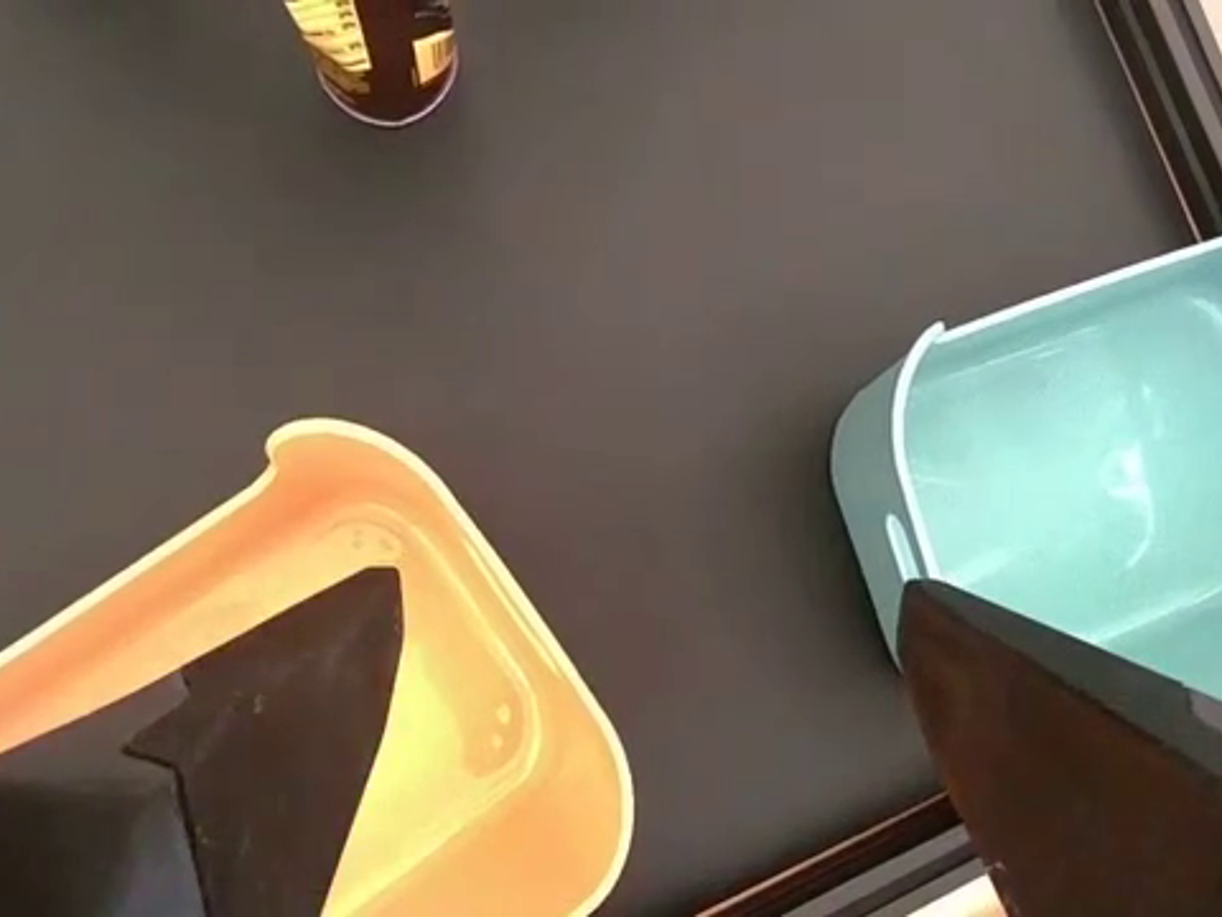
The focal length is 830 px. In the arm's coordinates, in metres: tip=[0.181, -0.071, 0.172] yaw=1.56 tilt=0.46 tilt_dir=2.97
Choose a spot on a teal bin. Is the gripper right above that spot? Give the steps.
Teal bin: pixel (1111, 497)
Where the gripper would land: (572, 564)
Error right in the image ≈ 0.205 m
Error up in the image ≈ 0.024 m
Image right, in the arm's axes = (cos(yaw), sin(yaw)) = (cos(1.56), sin(1.56)) = (0.011, 1.000)
Image up, in the arm's axes = (-sin(yaw), cos(yaw)) = (-1.000, 0.011)
Move = error right * image right + error up * image up = 0.205 * (0.011, 1.000) + 0.024 * (-1.000, 0.011) = (-0.022, 0.205) m
Goal = tip + move = (0.181, -0.071) + (-0.022, 0.205) = (0.159, 0.134) m
Distance to move = sqrt((-0.022)^2 + 0.205^2) = 0.206 m
Lined up (within 0.02 m)? 0.206 >= 0.02, so no
